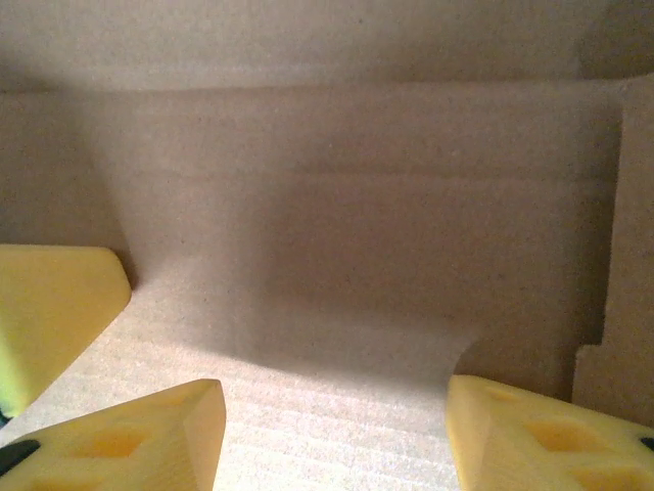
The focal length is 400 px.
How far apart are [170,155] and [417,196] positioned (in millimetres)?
64

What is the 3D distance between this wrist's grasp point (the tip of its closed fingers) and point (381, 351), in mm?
16

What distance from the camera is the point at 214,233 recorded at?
0.105 meters

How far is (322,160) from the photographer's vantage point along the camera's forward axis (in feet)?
0.310

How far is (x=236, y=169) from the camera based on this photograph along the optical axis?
0.100 meters

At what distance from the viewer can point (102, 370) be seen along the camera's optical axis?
121 mm

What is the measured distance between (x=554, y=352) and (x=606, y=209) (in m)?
0.032

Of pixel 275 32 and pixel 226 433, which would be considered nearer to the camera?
pixel 275 32

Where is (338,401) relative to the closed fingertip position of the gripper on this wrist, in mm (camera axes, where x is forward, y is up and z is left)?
(10, -4, -1)

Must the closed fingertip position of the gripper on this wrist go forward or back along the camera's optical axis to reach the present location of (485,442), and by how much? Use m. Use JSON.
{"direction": "back", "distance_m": 0.021}

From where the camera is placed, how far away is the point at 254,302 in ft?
0.343

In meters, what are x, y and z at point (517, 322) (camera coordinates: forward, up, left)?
(0.089, -0.016, -0.042)

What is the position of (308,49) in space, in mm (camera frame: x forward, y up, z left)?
(92, 46, 4)

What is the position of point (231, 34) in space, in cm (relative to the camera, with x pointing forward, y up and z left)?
(9.6, 5.1, 2.3)

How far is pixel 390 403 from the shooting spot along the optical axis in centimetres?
9.9

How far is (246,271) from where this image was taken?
0.104 meters

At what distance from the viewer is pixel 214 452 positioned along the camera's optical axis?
0.284 ft

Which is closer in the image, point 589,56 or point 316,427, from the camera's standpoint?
point 589,56

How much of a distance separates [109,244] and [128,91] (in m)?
0.042

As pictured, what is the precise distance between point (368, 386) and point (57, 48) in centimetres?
12.2

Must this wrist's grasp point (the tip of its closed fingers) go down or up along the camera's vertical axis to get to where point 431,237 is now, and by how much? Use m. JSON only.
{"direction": "up", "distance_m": 0.037}

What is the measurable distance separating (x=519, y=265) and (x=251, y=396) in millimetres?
75

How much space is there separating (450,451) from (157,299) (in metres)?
0.086

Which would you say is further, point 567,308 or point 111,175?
point 111,175

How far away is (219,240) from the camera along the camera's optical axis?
105 millimetres
